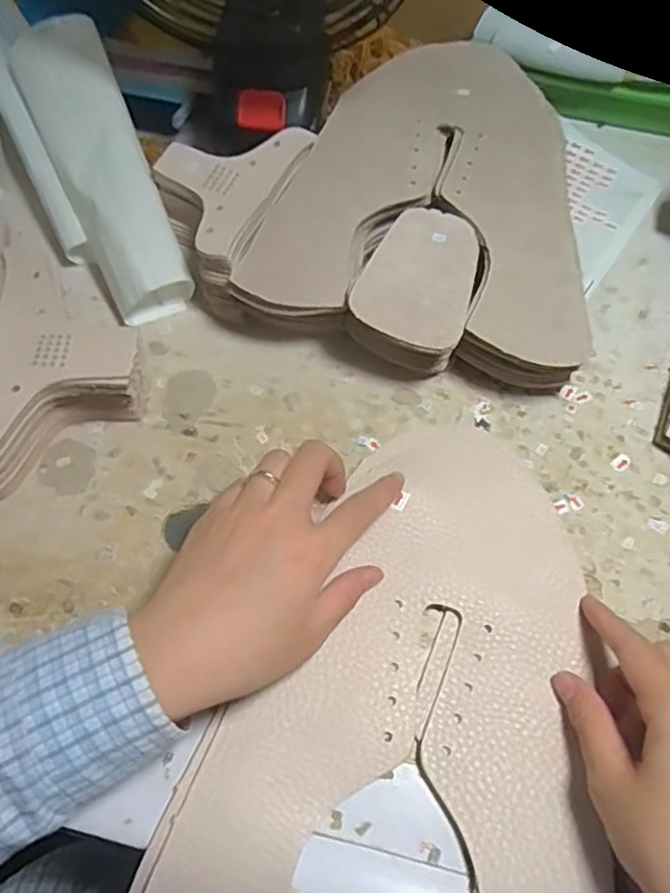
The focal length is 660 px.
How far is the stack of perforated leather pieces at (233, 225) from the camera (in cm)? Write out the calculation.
Opposite edges: (233, 156), (233, 323)
Actual size ≈ 10.8 cm
Apparent size = 323 − 156 = 167 px
Depth = focal length × actual size ÷ apparent size = 660 × 10.8 ÷ 167 = 42.7 cm
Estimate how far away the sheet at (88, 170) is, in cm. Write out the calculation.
Opposite edges: (41, 21), (157, 320)
Actual size ≈ 20.4 cm
Apparent size = √((157 − 41)² + (320 − 21)²) = 321 px
Depth = focal length × actual size ÷ apparent size = 660 × 20.4 ÷ 321 = 41.9 cm
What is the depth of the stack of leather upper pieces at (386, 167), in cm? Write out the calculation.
Opposite edges: (231, 274), (581, 274)
Actual size ≈ 22.9 cm
Apparent size = 581 − 231 = 350 px
Depth = focal length × actual size ÷ apparent size = 660 × 22.9 ÷ 350 = 43.2 cm
